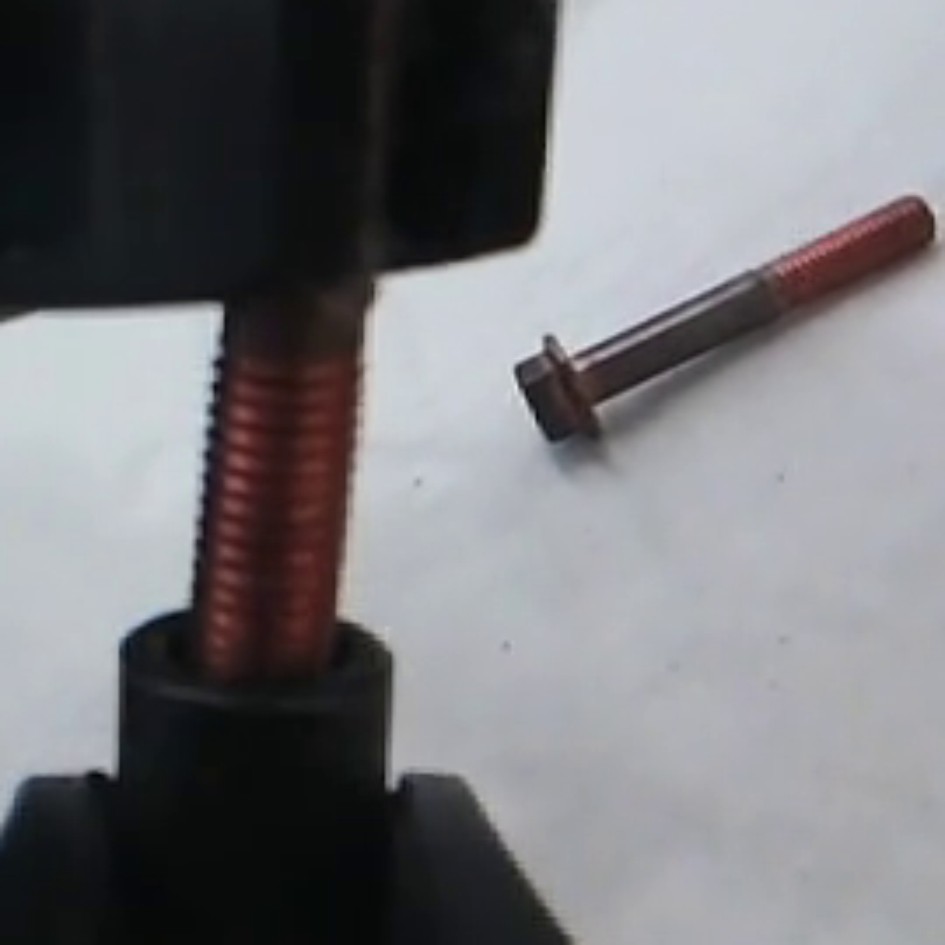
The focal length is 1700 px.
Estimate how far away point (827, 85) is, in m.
0.348
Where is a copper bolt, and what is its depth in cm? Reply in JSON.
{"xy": [561, 390], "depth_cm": 30.6}
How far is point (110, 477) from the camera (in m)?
0.376
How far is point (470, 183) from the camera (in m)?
0.105
